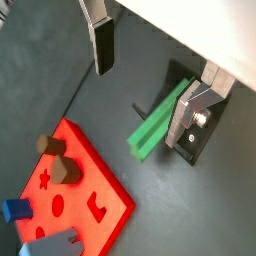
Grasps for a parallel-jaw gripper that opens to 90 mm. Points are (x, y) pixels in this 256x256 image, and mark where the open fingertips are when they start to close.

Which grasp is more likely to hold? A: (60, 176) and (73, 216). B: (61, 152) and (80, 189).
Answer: B

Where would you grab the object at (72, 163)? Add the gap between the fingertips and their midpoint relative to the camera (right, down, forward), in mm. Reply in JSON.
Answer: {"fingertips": [[66, 191], [71, 150]], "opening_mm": 63, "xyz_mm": [-115, 64, 321]}

